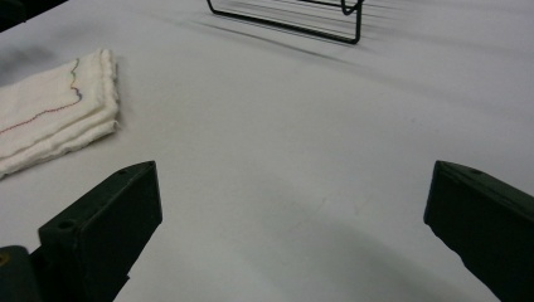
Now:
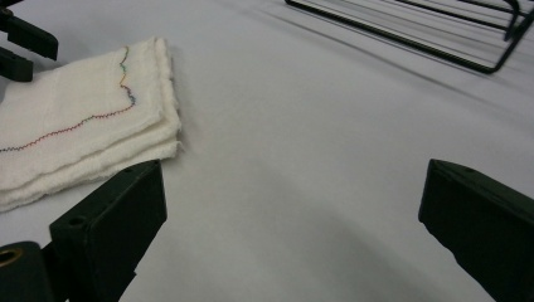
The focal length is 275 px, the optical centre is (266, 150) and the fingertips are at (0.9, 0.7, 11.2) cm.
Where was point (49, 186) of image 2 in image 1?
[8, 166]
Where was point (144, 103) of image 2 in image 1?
[88, 97]
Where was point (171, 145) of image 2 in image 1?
[108, 123]
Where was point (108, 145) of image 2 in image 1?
[58, 129]
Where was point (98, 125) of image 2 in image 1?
[50, 116]
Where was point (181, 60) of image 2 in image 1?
[125, 66]
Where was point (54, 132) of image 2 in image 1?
[13, 126]
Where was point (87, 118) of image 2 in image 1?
[41, 113]
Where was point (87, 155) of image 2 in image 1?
[40, 139]
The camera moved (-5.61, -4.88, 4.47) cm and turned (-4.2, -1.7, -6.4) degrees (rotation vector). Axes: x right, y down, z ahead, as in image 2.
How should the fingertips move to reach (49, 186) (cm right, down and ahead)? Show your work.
Same point in image 1: (8, 166)
Lens distortion: small
Corrected for the turn = (8, 166) rotated by (4.2, 1.7, 6.4) degrees = (23, 118)
Disparity in y = 118 - 186 = -68 px
Pixels from centre = 118 - 150 = -32 px
Depth = (focal length * move down - pixels from centre * move ahead) / disparity = (275 * (-4.88) - (-32) * 4.47) / (-68) = (-1342 - (-143.04)) / (-68) = -1198.96 / (-68) = 17.6 cm
Right of the camera = (x - centre x) * depth / focal length = (49 - 266) * 17.6 / 275 = -13.9 cm
Down from the camera = (y - centre y) * depth / focal length = (186 - 150) * 17.6 / 275 = 2.3 cm
From the fingertips = (right, down, depth) - fingertips = (-13.9, 2.3, 17.6) - (0.9, 0.7, 11.2) = (-14.8, 1.6, 6.4) cm
Between the fingers? no
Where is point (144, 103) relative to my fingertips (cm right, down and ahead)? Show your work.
Same point in image 1: (88, 97)
Lens distortion: small
Corrected for the turn = (88, 97) rotated by (4.2, 1.7, 6.4) degrees = (104, 58)
Disparity in y = 58 - 103 = -45 px
Pixels from centre = 58 - 150 = -92 px
Depth = (focal length * move down - pixels from centre * move ahead) / disparity = (275 * (-4.88) - (-92) * 4.47) / (-45) = (-1342 - (-411.24)) / (-45) = -930.76 / (-45) = 20.7 cm
Right of the camera = (x - centre x) * depth / focal length = (144 - 266) * 20.7 / 275 = -9.2 cm
Down from the camera = (y - centre y) * depth / focal length = (103 - 150) * 20.7 / 275 = -3.5 cm
From the fingertips = (right, down, depth) - fingertips = (-9.2, -3.5, 20.7) - (0.9, 0.7, 11.2) = (-10.1, -4.2, 9.5) cm
Between the fingers? no
